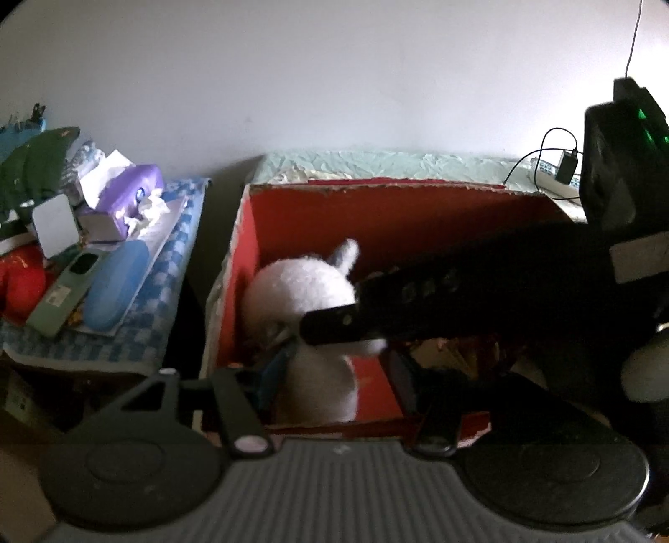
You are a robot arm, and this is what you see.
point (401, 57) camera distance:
47.7 cm
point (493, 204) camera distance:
26.1 cm
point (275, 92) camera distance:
50.2 cm
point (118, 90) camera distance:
40.6 cm
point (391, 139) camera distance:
60.4 cm
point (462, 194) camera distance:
25.2 cm
